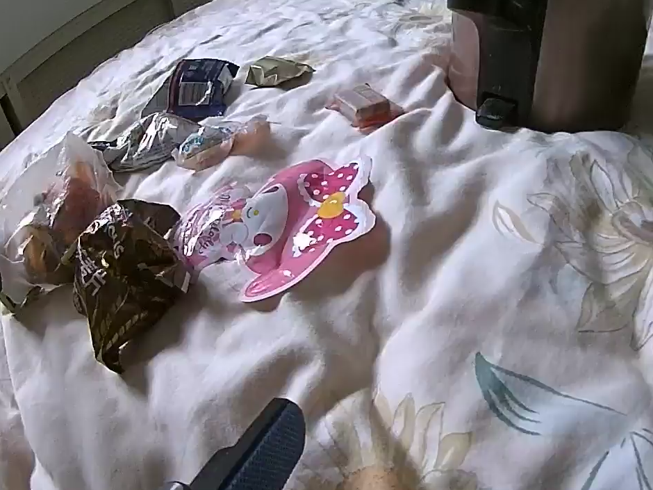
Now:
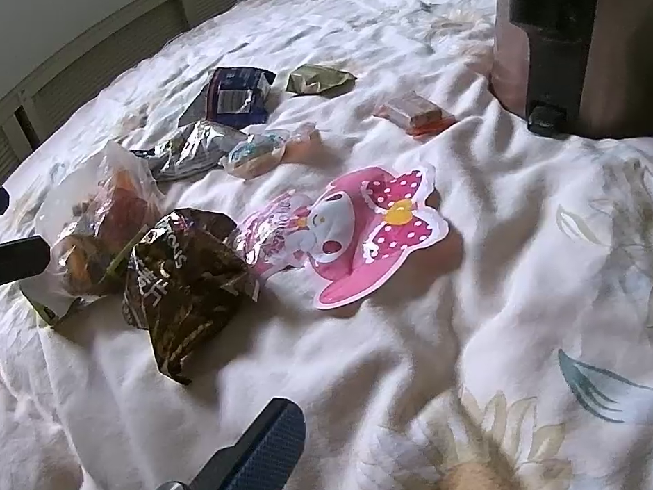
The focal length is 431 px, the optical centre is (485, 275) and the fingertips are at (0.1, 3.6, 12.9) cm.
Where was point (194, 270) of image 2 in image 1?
[131, 261]
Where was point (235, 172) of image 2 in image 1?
[185, 164]
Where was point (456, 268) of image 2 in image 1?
[381, 264]
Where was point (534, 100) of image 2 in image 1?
[485, 92]
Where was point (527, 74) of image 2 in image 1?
[478, 64]
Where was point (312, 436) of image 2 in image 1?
[226, 429]
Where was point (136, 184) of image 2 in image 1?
[91, 175]
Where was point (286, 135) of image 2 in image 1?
[235, 127]
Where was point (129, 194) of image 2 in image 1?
[84, 185]
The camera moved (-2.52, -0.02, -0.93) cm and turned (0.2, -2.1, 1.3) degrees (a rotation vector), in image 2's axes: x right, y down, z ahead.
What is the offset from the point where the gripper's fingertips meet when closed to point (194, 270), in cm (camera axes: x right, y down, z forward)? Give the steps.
In image 1: (131, 261)
Lens distortion: too large to triangulate
Depth by eye ≈ 16.2 cm
Right of the camera ≈ -13.1 cm
Down from the camera ≈ -0.2 cm
Offset = (right, down, depth) - fingertips = (-13.1, -0.2, 16.2) - (0.1, 3.6, 12.9) = (-13.2, -3.8, 3.3) cm
Would the fingertips close on that exact spot? no
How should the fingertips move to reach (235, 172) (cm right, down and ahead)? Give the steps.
In image 1: (185, 164)
Lens distortion: too large to triangulate
Depth by eye ≈ 23.5 cm
Right of the camera ≈ -15.9 cm
Down from the camera ≈ -6.5 cm
Offset = (right, down, depth) - fingertips = (-15.9, -6.5, 23.5) - (0.1, 3.6, 12.9) = (-16.0, -10.1, 10.6) cm
Would the fingertips close on that exact spot? no
